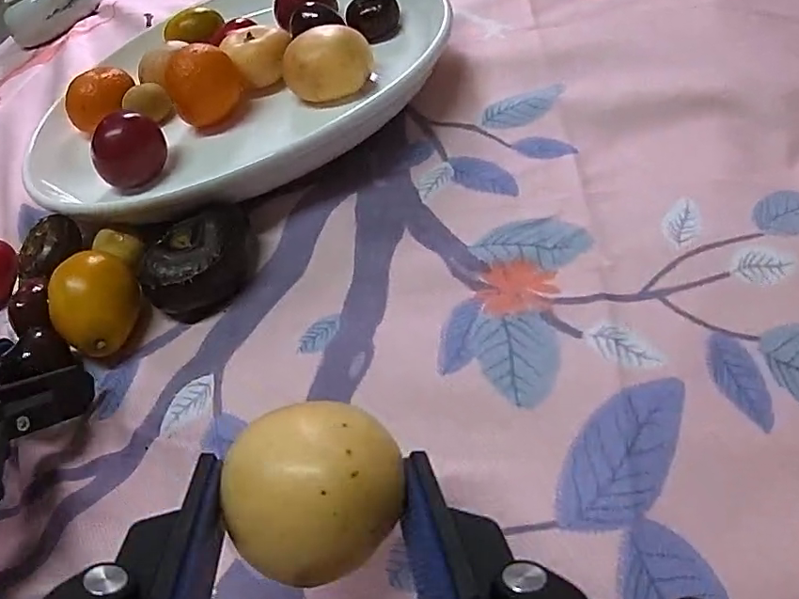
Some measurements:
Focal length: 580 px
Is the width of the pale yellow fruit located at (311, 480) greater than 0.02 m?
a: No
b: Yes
b
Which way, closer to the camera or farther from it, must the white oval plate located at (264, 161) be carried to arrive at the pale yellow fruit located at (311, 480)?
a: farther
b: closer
b
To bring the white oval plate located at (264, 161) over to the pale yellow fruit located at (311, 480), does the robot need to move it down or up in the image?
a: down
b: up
a
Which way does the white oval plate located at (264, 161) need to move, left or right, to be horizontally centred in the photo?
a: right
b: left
a
